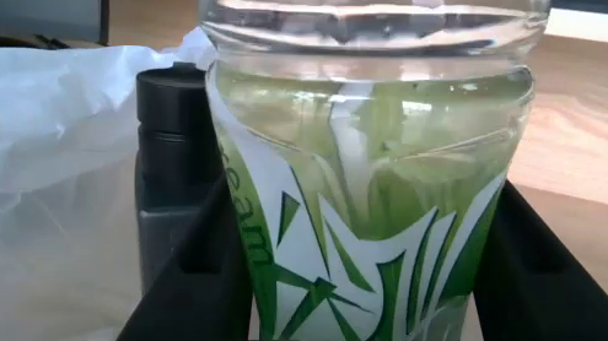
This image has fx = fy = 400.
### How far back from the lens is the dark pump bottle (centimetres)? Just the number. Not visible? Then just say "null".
14.3

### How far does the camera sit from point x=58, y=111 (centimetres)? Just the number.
14.2

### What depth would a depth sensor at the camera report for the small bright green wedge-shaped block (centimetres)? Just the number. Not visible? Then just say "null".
null

